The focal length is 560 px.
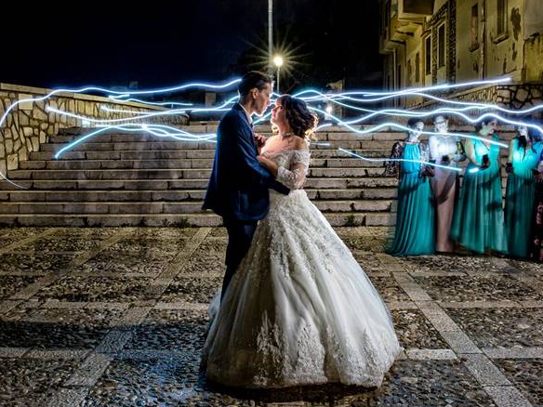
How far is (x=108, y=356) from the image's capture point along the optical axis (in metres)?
3.71

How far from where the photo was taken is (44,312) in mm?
4665

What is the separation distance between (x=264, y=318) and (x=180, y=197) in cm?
696

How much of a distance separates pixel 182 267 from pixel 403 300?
2534 mm

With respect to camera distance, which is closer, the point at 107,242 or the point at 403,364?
the point at 403,364

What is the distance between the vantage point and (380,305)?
3.50m

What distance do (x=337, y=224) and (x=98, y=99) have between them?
27.2ft

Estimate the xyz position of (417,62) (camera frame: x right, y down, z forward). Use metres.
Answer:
(6.74, -6.49, 25.32)

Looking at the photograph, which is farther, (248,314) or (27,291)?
(27,291)

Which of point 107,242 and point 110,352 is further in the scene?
point 107,242

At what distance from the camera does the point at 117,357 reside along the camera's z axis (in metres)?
3.69

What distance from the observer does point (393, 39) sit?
2818 cm

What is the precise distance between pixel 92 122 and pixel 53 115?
4.70 ft

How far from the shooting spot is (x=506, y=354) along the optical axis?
3712 millimetres

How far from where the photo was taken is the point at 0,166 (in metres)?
10.5

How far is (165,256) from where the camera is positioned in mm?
6850

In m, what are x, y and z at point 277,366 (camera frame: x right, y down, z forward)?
(0.03, 0.86, 3.01)

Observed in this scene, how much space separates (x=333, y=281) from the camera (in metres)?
3.19

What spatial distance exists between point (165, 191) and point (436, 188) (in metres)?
4.96

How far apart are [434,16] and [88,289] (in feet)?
65.1

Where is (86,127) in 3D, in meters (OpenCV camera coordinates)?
(-4.38, -1.79, 13.02)

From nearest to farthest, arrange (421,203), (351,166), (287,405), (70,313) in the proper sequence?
(287,405), (70,313), (421,203), (351,166)

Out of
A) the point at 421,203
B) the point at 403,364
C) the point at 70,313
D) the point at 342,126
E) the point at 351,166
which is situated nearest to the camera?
the point at 403,364
